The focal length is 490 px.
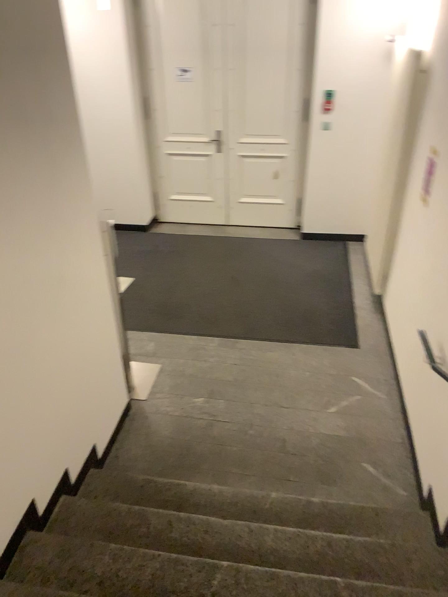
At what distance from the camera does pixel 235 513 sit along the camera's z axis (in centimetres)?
260

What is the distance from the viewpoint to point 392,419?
3.39m

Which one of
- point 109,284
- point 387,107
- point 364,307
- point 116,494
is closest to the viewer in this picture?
point 116,494

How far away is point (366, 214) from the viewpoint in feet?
14.2

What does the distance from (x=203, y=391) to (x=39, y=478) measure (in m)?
1.54

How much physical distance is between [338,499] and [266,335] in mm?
1669

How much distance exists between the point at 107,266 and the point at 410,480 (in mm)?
2200

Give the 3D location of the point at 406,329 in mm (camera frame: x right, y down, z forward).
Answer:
(1140, 229, 3080)

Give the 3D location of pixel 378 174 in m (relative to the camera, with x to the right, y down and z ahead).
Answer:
(1.25, -0.94, 3.98)

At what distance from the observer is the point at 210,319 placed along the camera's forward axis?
14.6ft

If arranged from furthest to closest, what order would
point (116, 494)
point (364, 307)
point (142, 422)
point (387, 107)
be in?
1. point (364, 307)
2. point (387, 107)
3. point (142, 422)
4. point (116, 494)

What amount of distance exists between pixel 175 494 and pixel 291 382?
136 cm

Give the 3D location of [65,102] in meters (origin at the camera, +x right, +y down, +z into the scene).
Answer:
(-0.73, -0.88, 2.29)

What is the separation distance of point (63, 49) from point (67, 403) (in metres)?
1.72

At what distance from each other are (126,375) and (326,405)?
1451mm

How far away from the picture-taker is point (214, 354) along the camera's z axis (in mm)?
4039

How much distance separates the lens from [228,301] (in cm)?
472

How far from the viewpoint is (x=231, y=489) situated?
281 centimetres

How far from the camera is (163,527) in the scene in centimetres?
241

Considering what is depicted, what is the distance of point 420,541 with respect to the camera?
8.07ft

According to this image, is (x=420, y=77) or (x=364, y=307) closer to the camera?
(x=420, y=77)

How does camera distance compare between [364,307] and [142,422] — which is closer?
[142,422]

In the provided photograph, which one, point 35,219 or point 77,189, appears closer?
point 35,219
